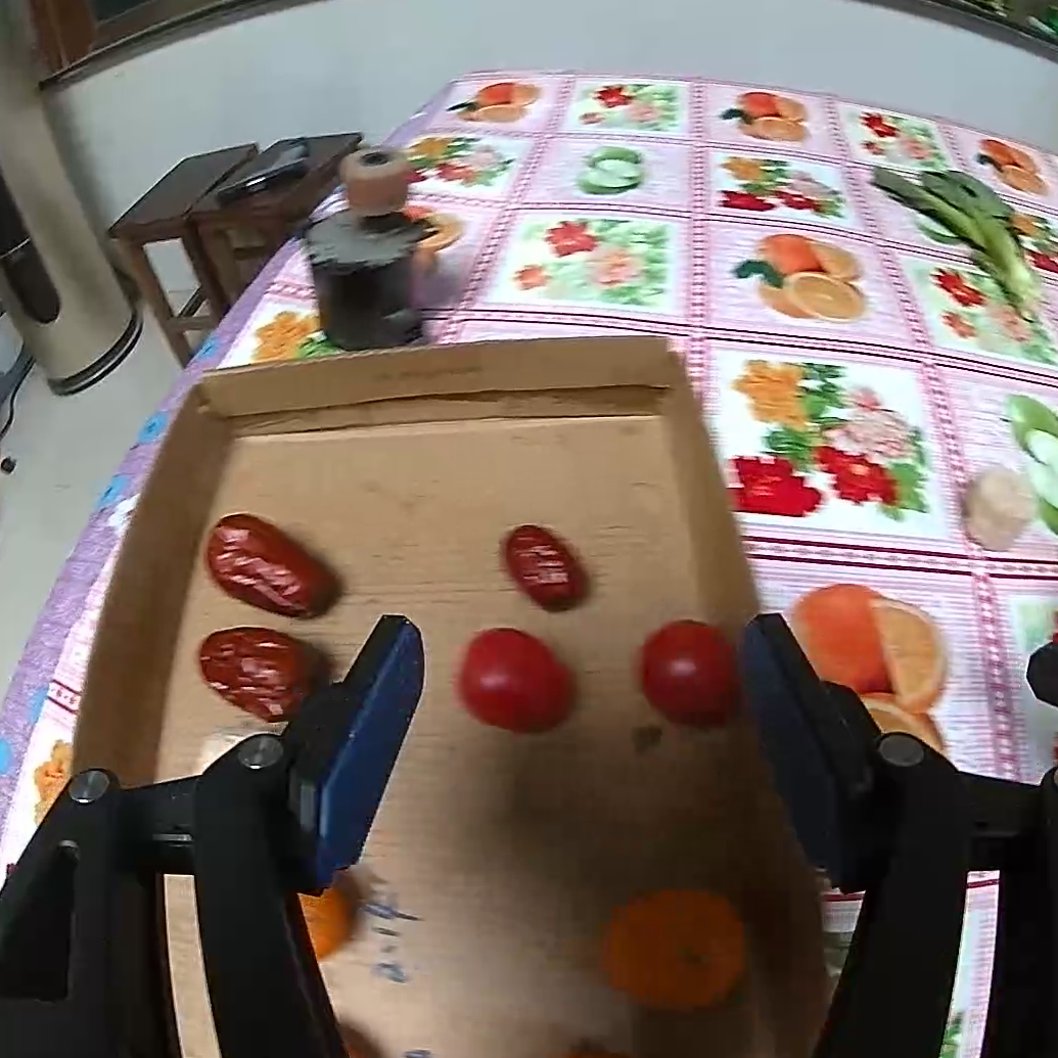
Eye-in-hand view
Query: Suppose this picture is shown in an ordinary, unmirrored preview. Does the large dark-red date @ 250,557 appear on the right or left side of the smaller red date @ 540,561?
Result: left
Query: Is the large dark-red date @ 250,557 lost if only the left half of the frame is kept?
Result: no
